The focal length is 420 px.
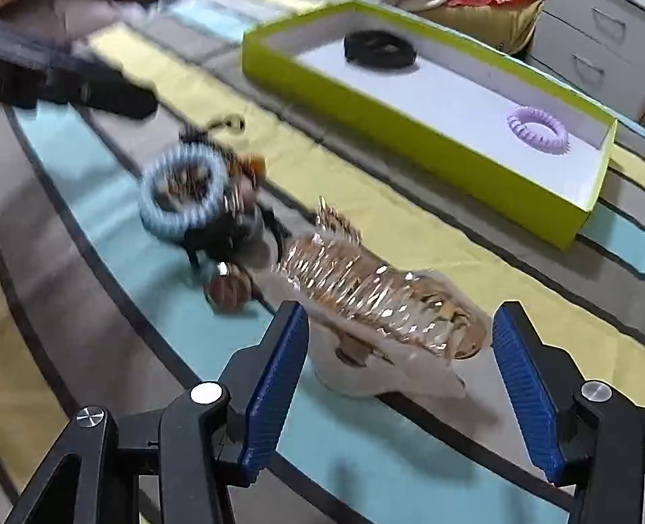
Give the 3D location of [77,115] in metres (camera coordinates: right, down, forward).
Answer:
(-0.192, -0.101, 0.264)

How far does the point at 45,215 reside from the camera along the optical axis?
207mm

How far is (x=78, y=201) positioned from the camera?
215mm

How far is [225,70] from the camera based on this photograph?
0.31 metres

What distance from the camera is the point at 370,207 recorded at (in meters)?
0.23

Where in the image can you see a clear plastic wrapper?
[393, 300]

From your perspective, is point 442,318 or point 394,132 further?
point 394,132

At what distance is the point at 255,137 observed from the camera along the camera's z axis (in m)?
0.26

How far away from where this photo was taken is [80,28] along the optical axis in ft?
1.70

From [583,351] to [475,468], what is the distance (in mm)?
84

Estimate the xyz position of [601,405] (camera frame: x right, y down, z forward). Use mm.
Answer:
(53, 31, 66)

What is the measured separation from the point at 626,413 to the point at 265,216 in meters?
0.18

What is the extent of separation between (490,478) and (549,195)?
0.15 meters

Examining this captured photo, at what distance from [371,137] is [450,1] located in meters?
0.81

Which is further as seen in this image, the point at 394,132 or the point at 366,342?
the point at 394,132

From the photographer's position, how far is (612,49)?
2.325ft

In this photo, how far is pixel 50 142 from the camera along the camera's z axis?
0.24m

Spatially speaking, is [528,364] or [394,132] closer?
[528,364]
